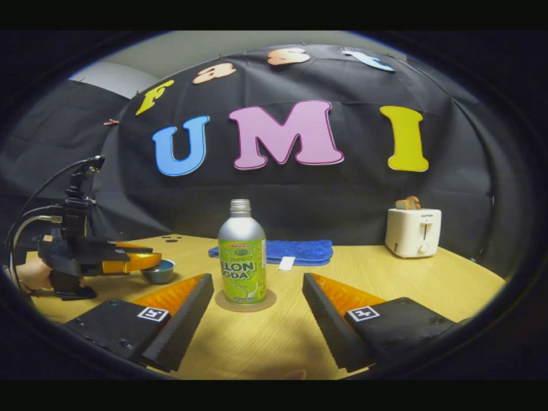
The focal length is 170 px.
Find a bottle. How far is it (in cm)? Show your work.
Position in the image: (241, 237)
Edges: (219, 252), (265, 251)
Span in pixels = sqrt((265 - 219)^2 + (252 - 251)^2) = 46 px
Actual span ≈ 6.3 cm
Distance = focal length * actual span / span in pixels = 170 * 6.3 / 46 = 23.3 cm
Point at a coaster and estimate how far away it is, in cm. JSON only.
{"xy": [220, 298], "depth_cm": 25.2}
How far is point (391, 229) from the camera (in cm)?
41.4
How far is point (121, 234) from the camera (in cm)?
66.7
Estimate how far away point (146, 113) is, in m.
0.546
